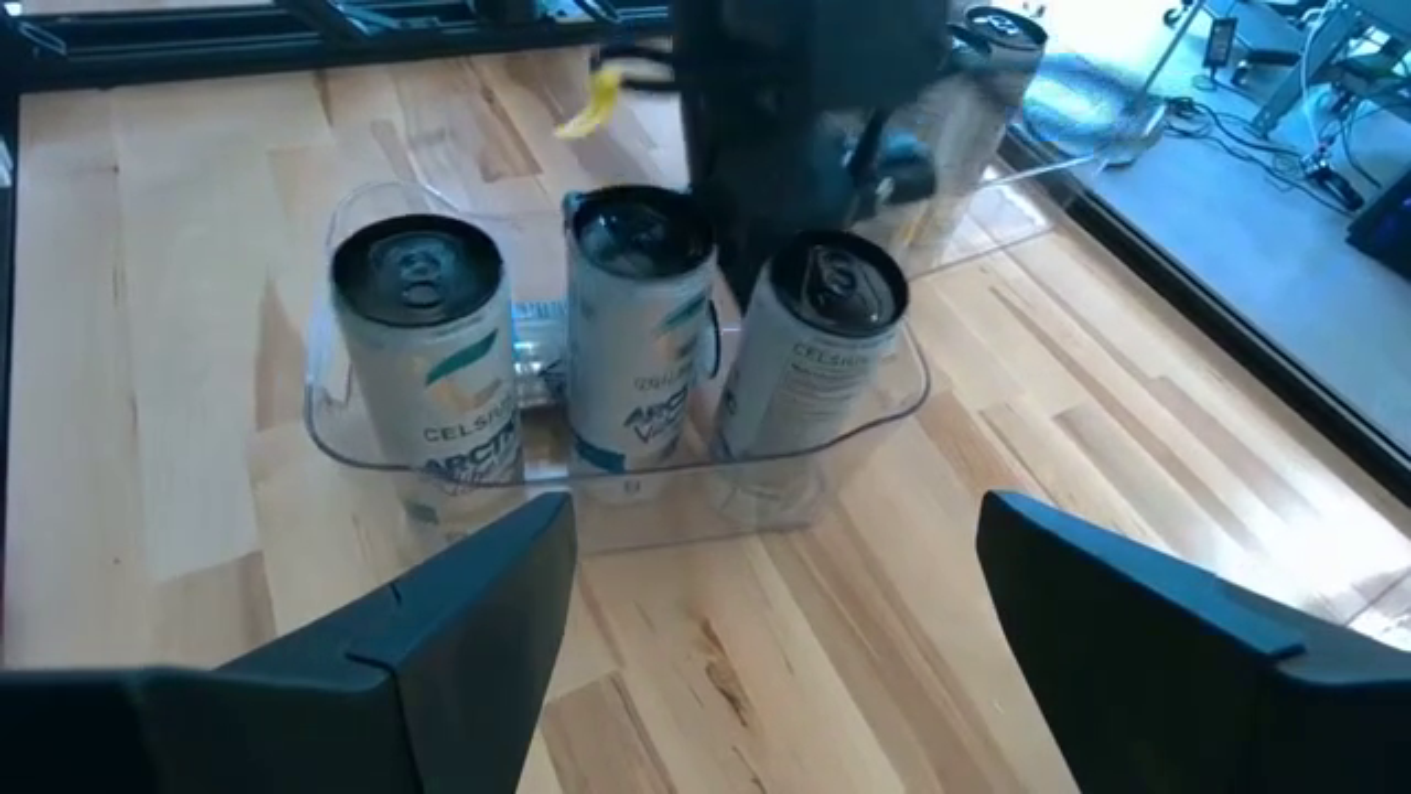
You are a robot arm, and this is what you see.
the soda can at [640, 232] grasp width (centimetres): 5.2
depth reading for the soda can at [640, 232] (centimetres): 26.2
